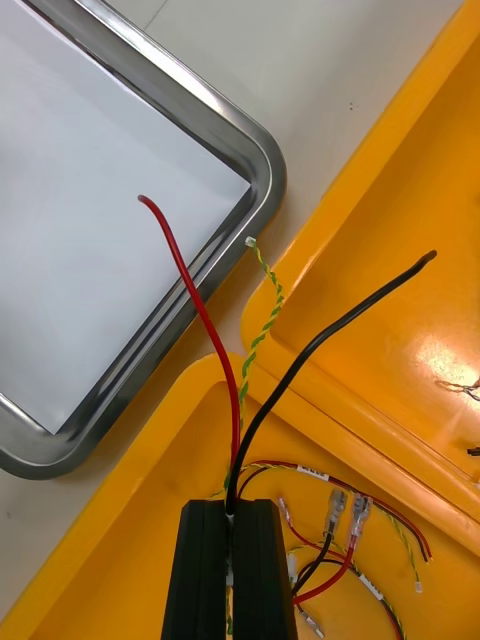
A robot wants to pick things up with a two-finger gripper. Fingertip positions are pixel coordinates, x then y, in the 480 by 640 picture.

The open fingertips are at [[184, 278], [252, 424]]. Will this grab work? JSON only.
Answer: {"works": false, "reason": "blocked"}

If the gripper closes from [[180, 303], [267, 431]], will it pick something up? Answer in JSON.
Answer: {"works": false, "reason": "blocked"}

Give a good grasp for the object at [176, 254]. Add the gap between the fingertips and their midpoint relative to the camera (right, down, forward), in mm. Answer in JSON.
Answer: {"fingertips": [[165, 288], [208, 269]], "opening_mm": 26, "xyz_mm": [-25, -23, 221]}

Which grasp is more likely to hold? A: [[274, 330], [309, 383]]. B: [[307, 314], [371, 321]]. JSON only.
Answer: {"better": "A", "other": "finger_hits_object"}

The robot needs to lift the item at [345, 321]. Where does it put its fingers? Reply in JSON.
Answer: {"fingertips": [[333, 288], [361, 334]]}

